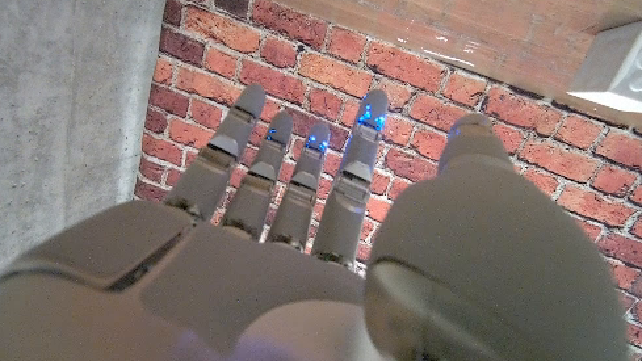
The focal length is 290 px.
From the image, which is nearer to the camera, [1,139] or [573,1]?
[573,1]

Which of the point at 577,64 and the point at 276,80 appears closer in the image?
the point at 577,64

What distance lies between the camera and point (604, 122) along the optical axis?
70.0cm

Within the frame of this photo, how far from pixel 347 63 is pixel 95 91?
23.63 inches

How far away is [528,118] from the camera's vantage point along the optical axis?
2.329ft

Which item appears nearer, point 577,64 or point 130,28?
point 577,64

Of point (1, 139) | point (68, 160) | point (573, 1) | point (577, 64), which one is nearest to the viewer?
point (573, 1)

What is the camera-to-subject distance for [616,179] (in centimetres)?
73.7

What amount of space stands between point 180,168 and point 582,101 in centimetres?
96.6

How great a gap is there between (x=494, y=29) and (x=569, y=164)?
0.56 metres

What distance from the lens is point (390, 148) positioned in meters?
0.76

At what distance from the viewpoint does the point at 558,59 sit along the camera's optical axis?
391mm

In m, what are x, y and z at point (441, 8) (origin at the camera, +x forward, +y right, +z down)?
(0.351, 0.143, -0.190)

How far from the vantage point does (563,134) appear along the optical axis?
714 mm

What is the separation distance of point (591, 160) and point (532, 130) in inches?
6.22

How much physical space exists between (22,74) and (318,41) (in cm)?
58.4

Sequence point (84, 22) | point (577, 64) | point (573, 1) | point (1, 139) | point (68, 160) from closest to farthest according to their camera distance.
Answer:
1. point (573, 1)
2. point (577, 64)
3. point (1, 139)
4. point (84, 22)
5. point (68, 160)

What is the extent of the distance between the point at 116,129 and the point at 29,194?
0.24m

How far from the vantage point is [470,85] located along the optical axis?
0.70m

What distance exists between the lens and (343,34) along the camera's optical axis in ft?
2.25

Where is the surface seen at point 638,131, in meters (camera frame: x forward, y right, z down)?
(0.700, 0.722, -0.104)

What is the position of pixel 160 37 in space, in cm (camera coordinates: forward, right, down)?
(71.9, -41.0, -33.8)

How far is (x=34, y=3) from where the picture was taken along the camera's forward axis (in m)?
0.48
